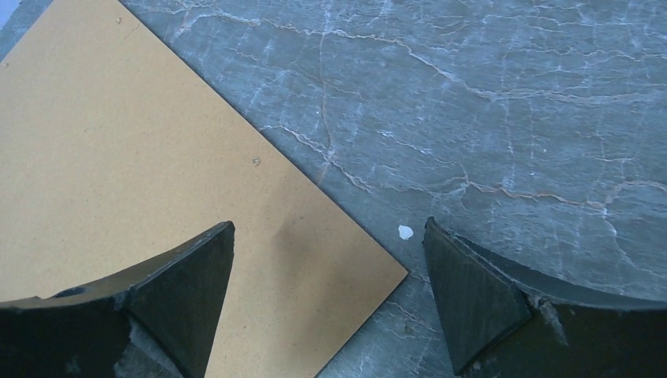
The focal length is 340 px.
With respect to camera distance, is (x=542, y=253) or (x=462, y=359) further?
(x=542, y=253)

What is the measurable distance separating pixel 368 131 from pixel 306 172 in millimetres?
39

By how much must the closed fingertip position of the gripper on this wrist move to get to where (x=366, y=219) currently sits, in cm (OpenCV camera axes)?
(1.8, -0.3, 1.6)

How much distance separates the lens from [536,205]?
0.467 ft

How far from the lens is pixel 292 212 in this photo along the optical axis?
178 mm

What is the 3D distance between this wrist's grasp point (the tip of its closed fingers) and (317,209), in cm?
2.6

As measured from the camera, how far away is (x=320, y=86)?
0.20 meters

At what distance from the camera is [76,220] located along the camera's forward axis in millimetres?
231

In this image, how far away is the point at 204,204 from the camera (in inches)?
7.80

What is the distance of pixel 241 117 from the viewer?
20.7cm

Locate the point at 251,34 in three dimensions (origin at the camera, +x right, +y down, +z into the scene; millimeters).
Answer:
(-54, -104, 226)

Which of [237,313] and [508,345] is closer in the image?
[508,345]

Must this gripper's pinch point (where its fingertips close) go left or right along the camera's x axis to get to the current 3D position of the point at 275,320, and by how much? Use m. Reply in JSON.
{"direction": "left", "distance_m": 0.026}

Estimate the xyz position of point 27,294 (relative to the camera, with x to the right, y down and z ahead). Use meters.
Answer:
(-0.206, 0.070, 0.229)

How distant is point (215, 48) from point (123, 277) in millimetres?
193

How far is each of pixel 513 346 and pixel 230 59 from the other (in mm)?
222

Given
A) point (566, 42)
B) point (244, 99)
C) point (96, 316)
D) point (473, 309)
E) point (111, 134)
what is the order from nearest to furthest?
point (96, 316)
point (473, 309)
point (566, 42)
point (244, 99)
point (111, 134)

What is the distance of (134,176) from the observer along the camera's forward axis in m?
0.22

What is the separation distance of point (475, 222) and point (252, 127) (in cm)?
13.3

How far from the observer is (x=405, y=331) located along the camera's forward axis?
0.480 feet

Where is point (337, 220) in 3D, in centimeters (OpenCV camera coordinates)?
(0.3, 1.5, 16.9)

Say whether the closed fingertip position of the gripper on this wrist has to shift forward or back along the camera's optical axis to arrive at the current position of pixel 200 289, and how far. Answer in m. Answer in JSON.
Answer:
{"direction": "back", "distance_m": 0.040}

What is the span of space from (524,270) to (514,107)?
96 mm

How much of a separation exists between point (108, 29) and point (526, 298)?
1.138 ft

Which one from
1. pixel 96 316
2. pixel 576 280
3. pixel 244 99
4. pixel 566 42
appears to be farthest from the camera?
pixel 244 99

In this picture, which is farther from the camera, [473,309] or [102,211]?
[102,211]

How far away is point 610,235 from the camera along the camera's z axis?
131 millimetres
